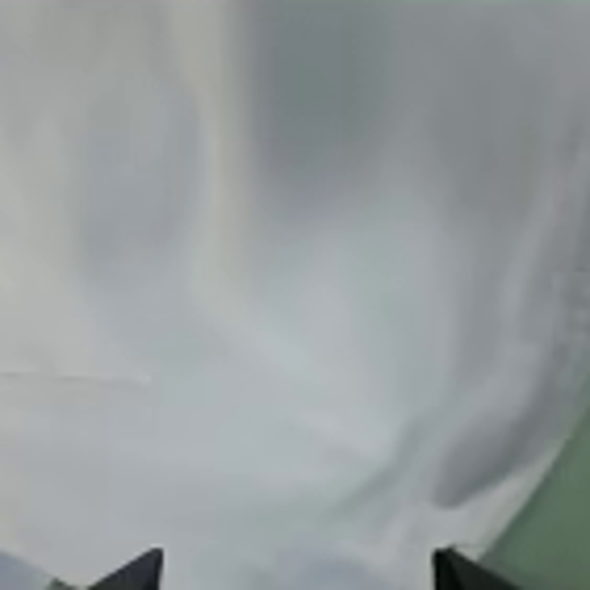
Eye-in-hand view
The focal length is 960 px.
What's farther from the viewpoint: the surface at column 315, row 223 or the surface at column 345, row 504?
The surface at column 345, row 504.
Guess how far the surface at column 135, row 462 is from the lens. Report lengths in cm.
22.7 centimeters.
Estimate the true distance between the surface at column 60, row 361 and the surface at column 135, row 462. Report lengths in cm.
3.0 centimeters.
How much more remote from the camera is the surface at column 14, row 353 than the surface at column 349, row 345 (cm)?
6.4 centimeters.
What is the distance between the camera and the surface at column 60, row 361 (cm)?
22.5 centimeters.
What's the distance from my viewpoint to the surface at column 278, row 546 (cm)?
21.3 centimeters.
